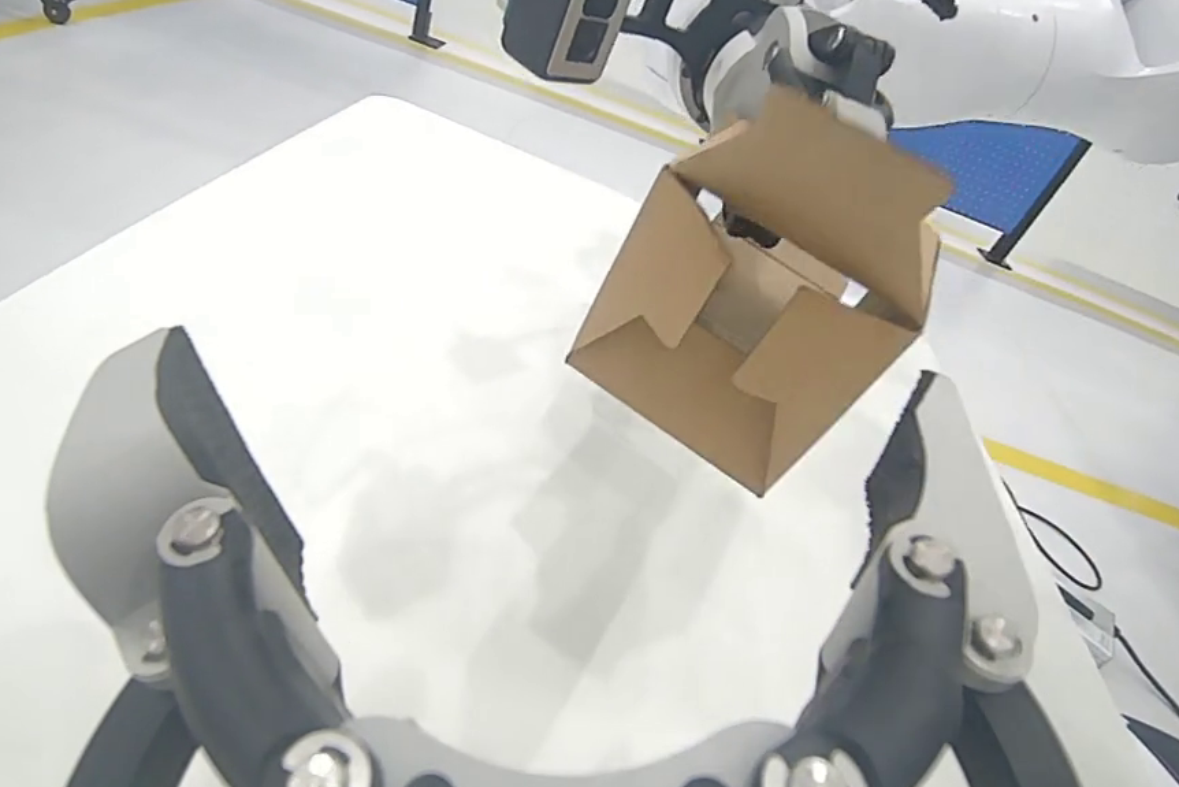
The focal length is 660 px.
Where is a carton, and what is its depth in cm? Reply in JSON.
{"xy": [736, 394], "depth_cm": 21.1}
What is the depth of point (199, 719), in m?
0.060
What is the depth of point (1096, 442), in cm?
196.8
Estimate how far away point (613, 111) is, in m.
2.948
